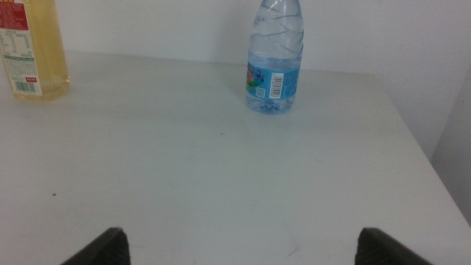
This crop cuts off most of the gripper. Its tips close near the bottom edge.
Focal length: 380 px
Before approaching the juice bottle, the arm must first move 9.0 in left and 1.2 in up.
The remaining forward travel before the fingers are even with the juice bottle is 13.7 in.
